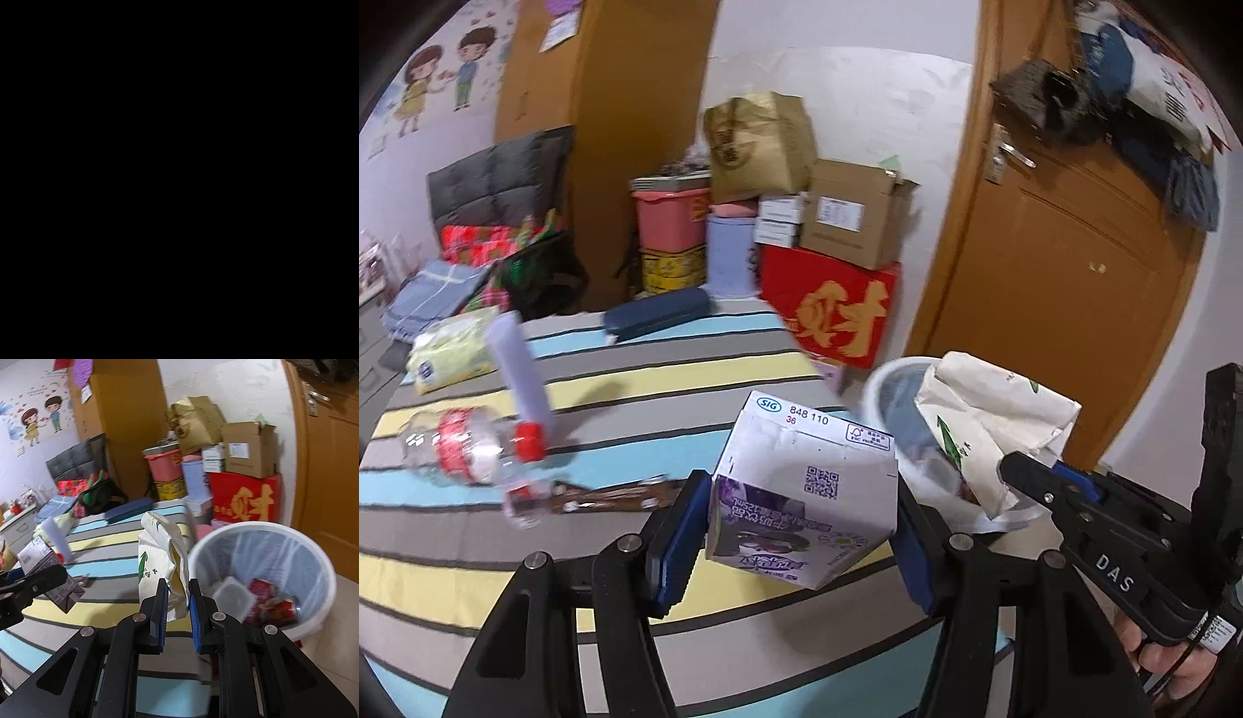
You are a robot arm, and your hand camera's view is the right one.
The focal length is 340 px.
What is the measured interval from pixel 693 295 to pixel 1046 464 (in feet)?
1.336

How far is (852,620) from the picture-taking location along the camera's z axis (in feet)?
0.520

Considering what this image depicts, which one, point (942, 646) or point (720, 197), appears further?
point (720, 197)

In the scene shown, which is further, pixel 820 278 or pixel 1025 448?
pixel 820 278

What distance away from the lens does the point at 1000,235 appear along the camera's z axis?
73.5cm

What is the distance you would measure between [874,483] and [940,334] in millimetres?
987

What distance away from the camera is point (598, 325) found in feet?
1.207

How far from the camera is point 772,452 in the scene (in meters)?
0.091

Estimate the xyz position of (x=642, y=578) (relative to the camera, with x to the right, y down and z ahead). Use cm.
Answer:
(-3.7, 4.6, 6.6)

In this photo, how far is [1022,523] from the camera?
216mm

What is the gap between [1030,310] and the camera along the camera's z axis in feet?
2.609

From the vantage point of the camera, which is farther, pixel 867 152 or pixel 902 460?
pixel 867 152

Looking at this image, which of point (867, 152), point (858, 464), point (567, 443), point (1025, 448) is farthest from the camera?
point (867, 152)

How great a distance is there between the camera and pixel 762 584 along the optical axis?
6.80 inches

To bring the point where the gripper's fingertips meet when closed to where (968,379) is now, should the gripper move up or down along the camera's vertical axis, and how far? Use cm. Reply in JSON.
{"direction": "up", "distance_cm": 3.9}

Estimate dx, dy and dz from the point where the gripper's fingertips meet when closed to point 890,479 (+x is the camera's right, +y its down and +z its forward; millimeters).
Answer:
(28, -7, -35)

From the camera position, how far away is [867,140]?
30.51 inches

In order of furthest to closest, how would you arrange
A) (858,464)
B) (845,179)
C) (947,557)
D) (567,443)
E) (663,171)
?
1. (663,171)
2. (845,179)
3. (567,443)
4. (858,464)
5. (947,557)

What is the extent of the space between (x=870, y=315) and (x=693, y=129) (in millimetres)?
929

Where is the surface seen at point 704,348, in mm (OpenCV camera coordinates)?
(-101, -43, 362)

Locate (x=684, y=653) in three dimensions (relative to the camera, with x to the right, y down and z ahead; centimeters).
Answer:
(-5.9, 13.9, 13.0)

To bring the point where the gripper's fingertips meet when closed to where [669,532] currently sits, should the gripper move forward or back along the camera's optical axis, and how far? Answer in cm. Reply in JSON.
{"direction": "back", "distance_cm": 5.3}

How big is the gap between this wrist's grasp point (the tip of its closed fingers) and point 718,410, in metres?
0.171

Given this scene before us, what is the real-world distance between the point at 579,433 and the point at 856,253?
0.755 metres

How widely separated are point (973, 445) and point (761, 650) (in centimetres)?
15.8

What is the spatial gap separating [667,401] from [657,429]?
3.8 centimetres

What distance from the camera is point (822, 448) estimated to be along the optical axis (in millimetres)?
96
